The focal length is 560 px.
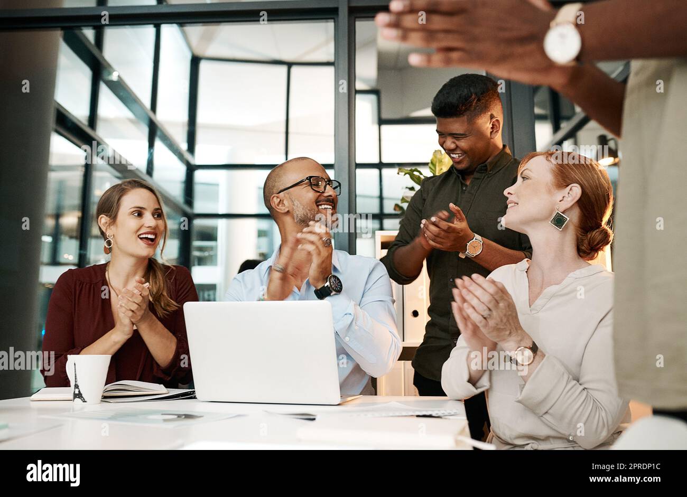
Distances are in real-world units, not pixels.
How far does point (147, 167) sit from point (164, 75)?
0.53 metres

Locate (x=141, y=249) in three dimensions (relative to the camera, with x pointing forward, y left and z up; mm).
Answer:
(2328, 841, -2)

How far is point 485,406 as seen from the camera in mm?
2131

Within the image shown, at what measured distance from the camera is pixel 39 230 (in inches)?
118

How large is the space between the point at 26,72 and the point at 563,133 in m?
3.00

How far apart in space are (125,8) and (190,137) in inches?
29.7

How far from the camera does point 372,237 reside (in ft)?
10.1

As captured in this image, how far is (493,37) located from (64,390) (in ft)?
5.26

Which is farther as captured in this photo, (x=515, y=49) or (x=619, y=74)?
(x=619, y=74)

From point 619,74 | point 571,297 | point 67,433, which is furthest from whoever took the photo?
point 619,74

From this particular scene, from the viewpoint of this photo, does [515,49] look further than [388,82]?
No

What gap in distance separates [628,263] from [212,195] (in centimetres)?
241

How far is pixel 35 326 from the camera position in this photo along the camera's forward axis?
9.75ft

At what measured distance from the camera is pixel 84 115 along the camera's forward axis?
3.05 meters

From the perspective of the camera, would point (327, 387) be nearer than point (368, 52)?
Yes

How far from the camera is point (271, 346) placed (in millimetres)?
1409

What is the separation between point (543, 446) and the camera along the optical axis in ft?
4.68

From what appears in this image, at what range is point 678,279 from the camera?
742 mm

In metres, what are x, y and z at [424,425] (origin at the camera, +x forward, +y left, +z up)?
(1.01, -0.15, -0.32)

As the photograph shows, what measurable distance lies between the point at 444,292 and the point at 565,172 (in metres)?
0.76

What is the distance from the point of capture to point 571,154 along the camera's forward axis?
5.83 feet

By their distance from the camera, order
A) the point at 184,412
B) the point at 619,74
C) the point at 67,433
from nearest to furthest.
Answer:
the point at 67,433
the point at 184,412
the point at 619,74

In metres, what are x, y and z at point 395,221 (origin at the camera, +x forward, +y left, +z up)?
(3.08, -0.28, 0.15)
